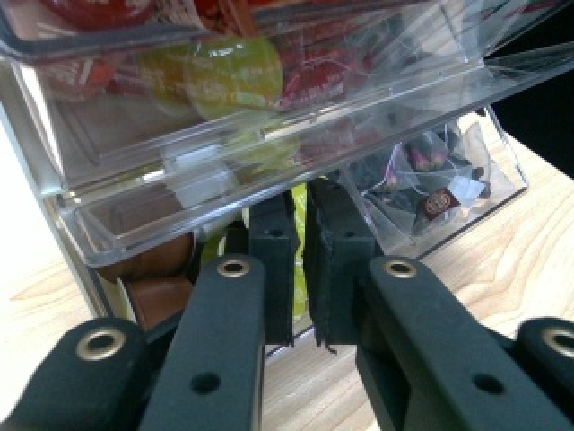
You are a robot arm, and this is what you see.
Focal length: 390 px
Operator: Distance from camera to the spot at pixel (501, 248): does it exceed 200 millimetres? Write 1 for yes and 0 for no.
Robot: 1
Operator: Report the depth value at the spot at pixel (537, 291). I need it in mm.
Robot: 309 millimetres
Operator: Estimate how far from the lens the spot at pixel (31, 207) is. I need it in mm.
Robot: 267 millimetres
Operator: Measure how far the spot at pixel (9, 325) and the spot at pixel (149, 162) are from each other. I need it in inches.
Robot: 6.4 inches
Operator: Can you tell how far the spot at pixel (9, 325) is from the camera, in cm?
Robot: 21.6 centimetres
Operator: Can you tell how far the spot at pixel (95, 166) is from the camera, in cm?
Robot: 11.9 centimetres
